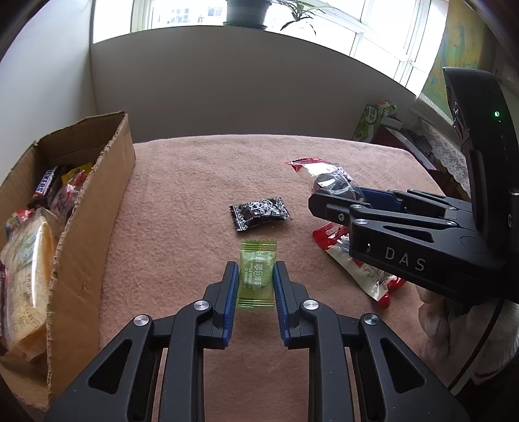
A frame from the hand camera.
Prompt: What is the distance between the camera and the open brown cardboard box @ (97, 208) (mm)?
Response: Around 106 millimeters.

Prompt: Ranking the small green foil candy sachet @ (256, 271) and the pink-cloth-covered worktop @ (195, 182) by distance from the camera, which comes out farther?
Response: The pink-cloth-covered worktop.

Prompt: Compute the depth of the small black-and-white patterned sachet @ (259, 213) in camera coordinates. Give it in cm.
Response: Around 16.9 centimeters.

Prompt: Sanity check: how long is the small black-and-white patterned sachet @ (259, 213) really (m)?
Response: Around 0.050 meters.

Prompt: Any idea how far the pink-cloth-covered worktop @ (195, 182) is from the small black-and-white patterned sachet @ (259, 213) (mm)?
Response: Around 76 millimeters.

